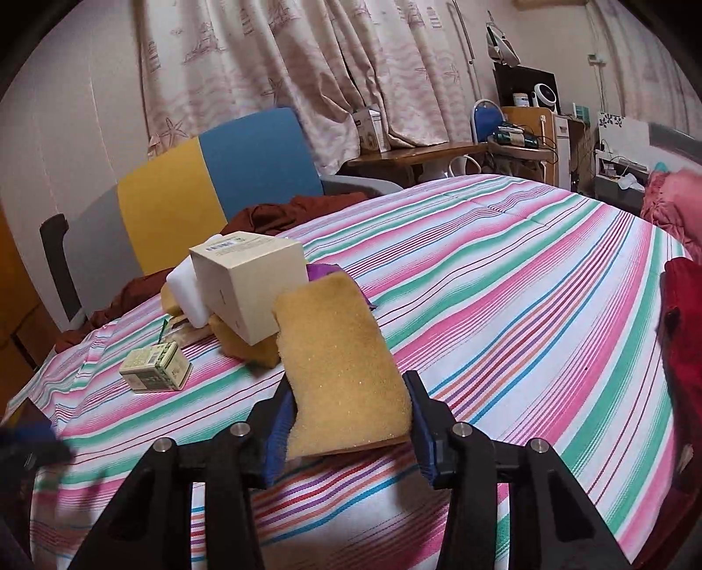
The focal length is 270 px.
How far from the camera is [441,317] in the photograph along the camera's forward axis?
18.3 cm

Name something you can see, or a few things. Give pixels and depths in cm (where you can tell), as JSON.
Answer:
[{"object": "yellow sponge", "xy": [342, 360], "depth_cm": 11.1}, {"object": "small green-and-cream carton", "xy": [156, 368], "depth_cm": 17.3}, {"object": "striped tablecloth", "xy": [527, 285], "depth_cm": 18.5}, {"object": "white block", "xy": [189, 285], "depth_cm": 20.0}, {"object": "beige box", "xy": [250, 285], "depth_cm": 14.2}, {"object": "purple packet", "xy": [323, 270]}]

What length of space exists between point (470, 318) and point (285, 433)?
0.471 ft

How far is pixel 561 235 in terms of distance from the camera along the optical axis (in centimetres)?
23.6

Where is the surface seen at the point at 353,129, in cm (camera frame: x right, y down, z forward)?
(2.0, -79.7, 102.4)

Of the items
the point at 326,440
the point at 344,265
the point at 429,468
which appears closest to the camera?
the point at 429,468

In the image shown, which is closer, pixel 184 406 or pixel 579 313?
pixel 579 313

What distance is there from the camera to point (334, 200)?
2.063 feet

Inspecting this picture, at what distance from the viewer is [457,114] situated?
3.706ft

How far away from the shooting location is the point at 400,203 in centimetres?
42.2

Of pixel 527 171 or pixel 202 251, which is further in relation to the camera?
pixel 527 171

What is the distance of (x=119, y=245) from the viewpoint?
709 mm

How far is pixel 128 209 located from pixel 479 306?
109.3 centimetres

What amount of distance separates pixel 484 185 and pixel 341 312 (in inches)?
18.05

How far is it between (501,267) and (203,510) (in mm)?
285

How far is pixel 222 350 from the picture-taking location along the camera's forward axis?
0.220 meters

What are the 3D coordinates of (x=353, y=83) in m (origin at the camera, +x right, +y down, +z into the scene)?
(0.021, -0.983, 0.888)

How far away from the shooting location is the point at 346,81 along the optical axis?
86.1 centimetres
